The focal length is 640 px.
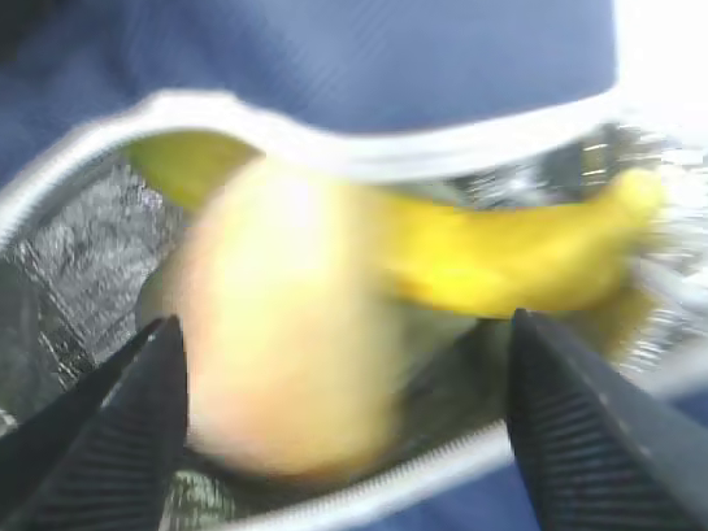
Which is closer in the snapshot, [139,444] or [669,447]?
[669,447]

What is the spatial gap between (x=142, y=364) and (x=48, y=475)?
0.03 m

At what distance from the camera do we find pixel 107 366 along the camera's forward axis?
0.10 metres

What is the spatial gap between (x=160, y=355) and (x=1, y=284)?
0.910 ft

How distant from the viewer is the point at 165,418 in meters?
0.11

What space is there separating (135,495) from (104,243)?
274 millimetres

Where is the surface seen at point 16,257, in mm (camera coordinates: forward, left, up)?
(343, 180, 4)

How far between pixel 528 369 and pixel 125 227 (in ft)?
0.94

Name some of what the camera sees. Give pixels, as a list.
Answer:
- bread (278, 327)
- banana (518, 249)

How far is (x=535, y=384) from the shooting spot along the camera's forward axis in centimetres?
10.7

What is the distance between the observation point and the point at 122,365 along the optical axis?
3.84 inches

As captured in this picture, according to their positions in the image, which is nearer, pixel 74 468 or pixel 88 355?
pixel 74 468

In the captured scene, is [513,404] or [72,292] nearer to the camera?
[513,404]

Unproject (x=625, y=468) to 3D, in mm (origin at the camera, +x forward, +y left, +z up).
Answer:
(78, -32, -24)

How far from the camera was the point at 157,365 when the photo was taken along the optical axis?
0.341ft

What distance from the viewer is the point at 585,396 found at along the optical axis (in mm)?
90

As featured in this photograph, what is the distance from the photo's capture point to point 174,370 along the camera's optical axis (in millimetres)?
113

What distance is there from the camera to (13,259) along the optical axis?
342mm
